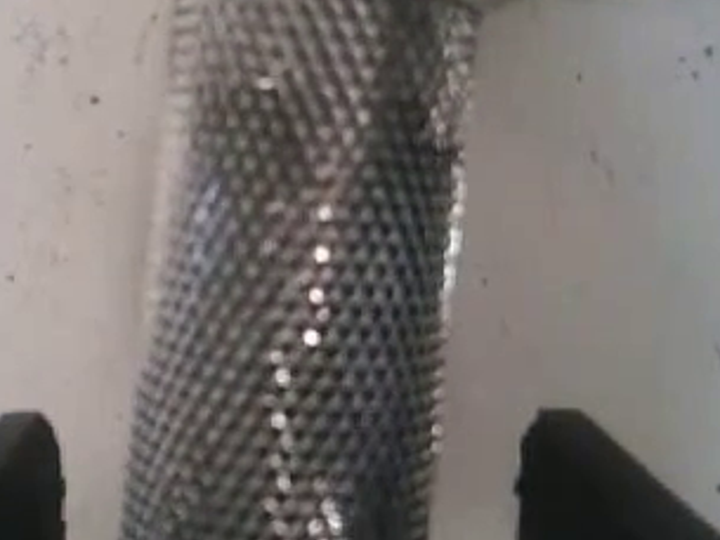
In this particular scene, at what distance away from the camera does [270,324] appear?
0.085 m

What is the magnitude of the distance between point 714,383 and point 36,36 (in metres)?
0.092

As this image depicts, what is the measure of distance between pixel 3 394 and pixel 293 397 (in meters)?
0.060

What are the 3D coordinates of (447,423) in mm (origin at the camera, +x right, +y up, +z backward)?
(11, -19, -145)

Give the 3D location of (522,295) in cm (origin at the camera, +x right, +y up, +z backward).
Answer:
(2.0, -0.3, -14.4)

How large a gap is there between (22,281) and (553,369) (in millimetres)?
65

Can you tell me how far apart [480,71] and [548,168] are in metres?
0.015

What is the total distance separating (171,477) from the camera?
0.088 m

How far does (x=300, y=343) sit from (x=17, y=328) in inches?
2.30

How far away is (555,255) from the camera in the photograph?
14.4cm

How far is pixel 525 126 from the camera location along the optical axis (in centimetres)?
14.2

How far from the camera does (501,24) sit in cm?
14.0

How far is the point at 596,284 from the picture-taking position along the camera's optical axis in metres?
0.145

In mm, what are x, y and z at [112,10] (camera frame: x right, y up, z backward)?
(-28, 30, -130)

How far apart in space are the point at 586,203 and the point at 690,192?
1.3 centimetres

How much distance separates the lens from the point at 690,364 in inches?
5.86

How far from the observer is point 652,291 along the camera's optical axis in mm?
147

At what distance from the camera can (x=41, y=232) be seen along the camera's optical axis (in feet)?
0.430
